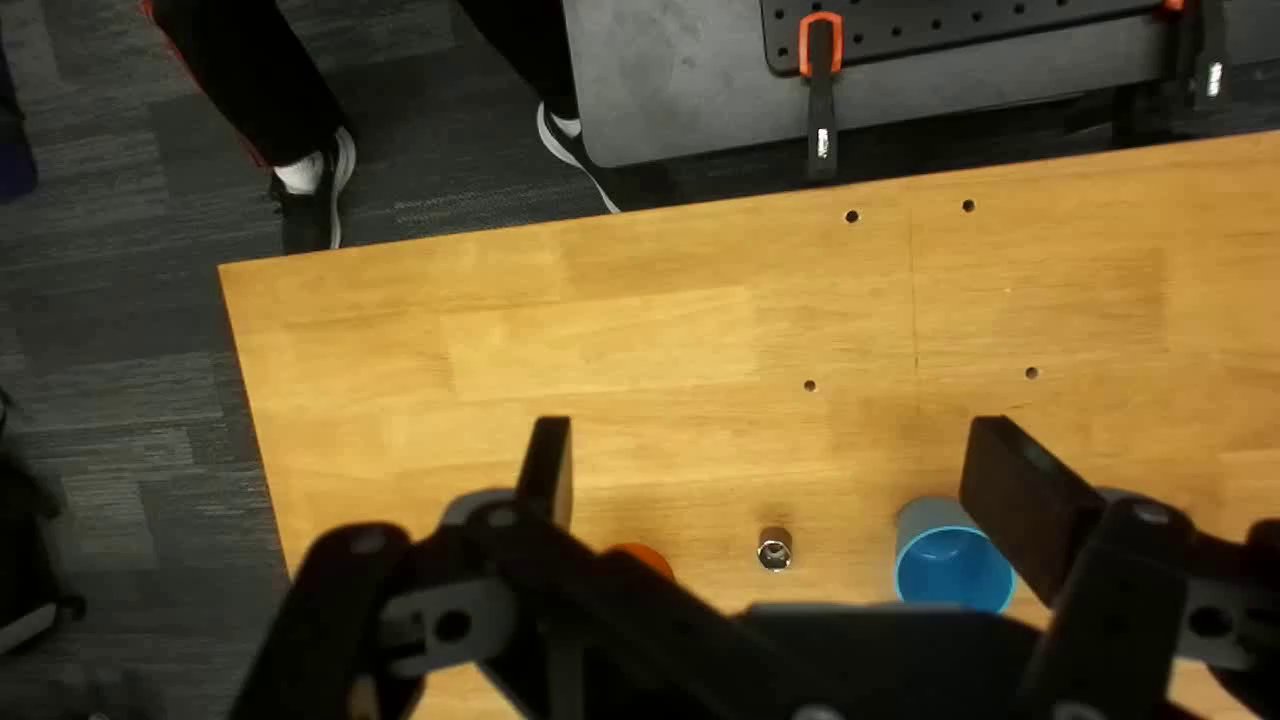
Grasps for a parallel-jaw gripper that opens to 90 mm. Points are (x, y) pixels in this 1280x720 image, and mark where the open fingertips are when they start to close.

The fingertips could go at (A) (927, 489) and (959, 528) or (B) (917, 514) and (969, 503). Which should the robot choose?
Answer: A

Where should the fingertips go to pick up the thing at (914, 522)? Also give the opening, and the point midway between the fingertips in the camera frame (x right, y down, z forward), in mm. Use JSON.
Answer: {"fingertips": [[901, 501], [934, 541]], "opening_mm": 39, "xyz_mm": [206, 118, 548]}

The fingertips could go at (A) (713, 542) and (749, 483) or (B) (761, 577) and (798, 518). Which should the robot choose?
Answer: B

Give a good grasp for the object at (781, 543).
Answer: [[747, 541], [803, 553]]

